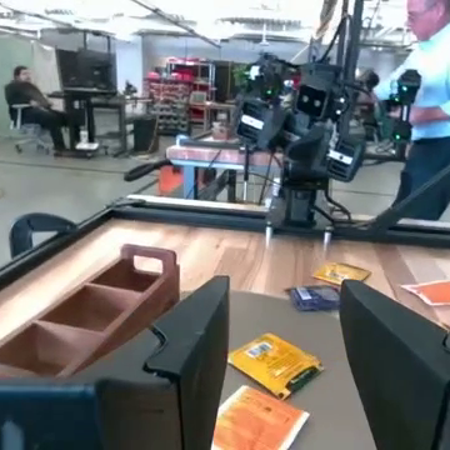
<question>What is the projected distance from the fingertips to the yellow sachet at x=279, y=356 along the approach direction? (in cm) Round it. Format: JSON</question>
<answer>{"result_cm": 25}</answer>
